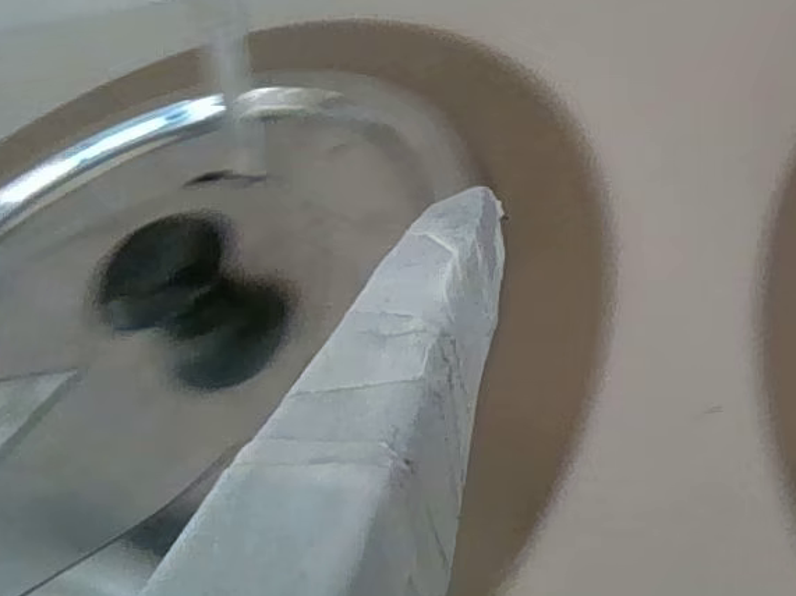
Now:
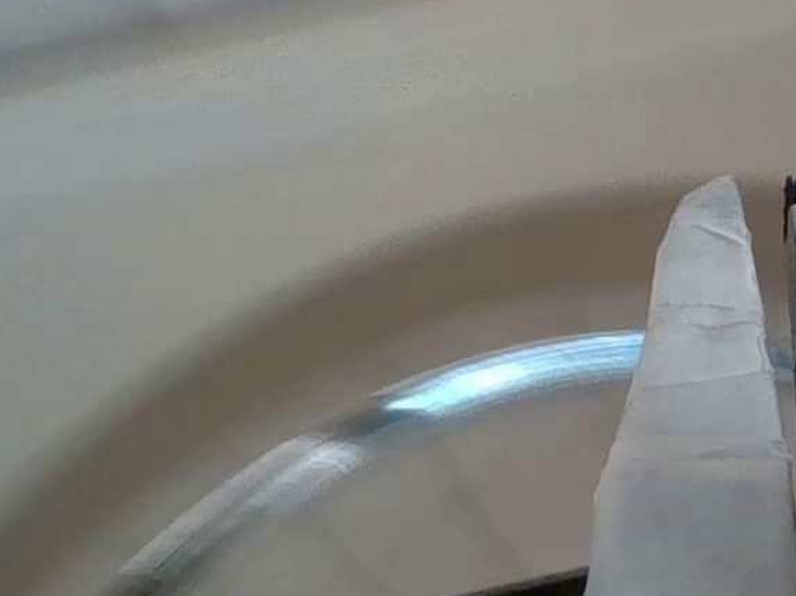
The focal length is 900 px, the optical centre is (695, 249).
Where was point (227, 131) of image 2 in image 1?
out of view
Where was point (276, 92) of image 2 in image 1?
out of view
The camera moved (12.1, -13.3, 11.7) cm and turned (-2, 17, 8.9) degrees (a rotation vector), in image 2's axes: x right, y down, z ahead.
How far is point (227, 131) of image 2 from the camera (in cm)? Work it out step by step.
Match in image 1: out of view, so can't triangulate
Depth by eye: about 22.5 cm
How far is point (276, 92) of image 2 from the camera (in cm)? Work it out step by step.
Match in image 1: out of view, so can't triangulate
Depth by eye: about 22.4 cm
